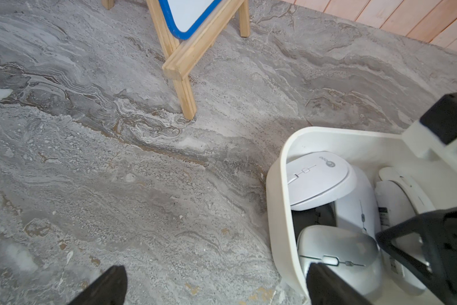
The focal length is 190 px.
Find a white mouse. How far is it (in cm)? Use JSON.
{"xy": [321, 178], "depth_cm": 20.4}
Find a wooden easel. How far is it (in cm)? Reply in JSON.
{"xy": [182, 54], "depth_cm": 17.6}
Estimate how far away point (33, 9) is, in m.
0.268
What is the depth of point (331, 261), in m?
0.165
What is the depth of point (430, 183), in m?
0.244
